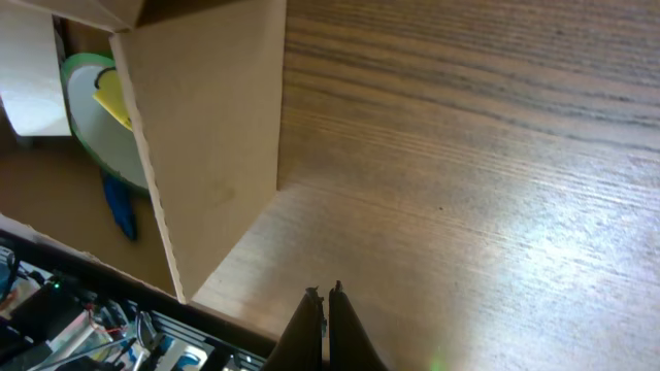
Is the surface at (341, 66) further back in the scene than the surface at (541, 278)?
[A] Yes [B] No
B

Is the surface at (340, 257) further back in the scene than the surface at (581, 66)?
[A] No [B] Yes
B

Is the surface at (513, 62) further back in the scene than the surface at (388, 321)?
[A] Yes [B] No
B

How far away from the viewer does the surface at (160, 208) sit?
[A] 1054 millimetres [B] 523 millimetres [C] 259 millimetres [D] 128 millimetres
D

Distance of the surface at (513, 62) relative to the surface at (388, 321)?
[A] 224 millimetres [B] 150 millimetres [C] 100 millimetres
A

